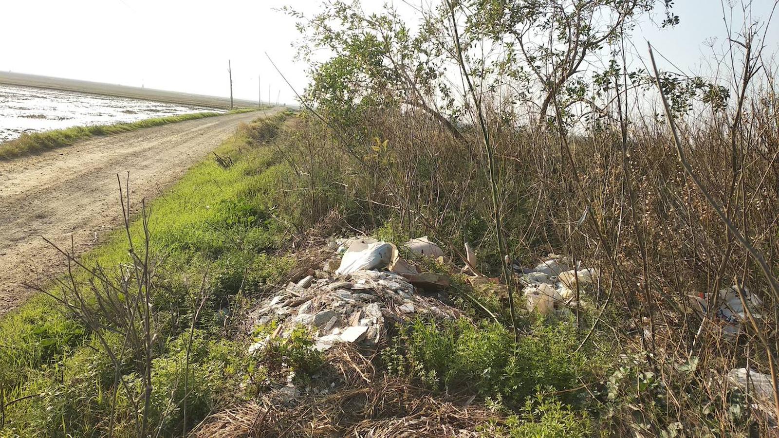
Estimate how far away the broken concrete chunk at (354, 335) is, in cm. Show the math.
Edge pixels: (344, 342), (365, 326)
Real size: about 17.0 cm
Apparent size = sqrt((365 - 344)^2 + (342 - 326)^2) = 26 px
Focal length: about 440 px
Depth = focal length * real size / apparent size = 440 * 17.0 / 26 = 287.7 cm
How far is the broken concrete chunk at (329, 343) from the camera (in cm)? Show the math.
Edge pixels: (314, 347), (340, 337)
Real size: about 17.8 cm
Apparent size = sqrt((340 - 314)^2 + (347 - 337)^2) = 28 px
Depth = focal length * real size / apparent size = 440 * 17.8 / 28 = 279.7 cm
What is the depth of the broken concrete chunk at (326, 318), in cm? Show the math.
Edge pixels: (313, 325), (336, 312)
Real size: about 19.5 cm
Apparent size = sqrt((336 - 313)^2 + (325 - 312)^2) = 26 px
Depth = focal length * real size / apparent size = 440 * 19.5 / 26 = 330.0 cm
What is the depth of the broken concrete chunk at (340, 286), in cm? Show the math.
Edge pixels: (327, 288), (352, 284)
Real size: about 20.3 cm
Apparent size = sqrt((352 - 327)^2 + (288 - 284)^2) = 25 px
Depth = focal length * real size / apparent size = 440 * 20.3 / 25 = 357.3 cm
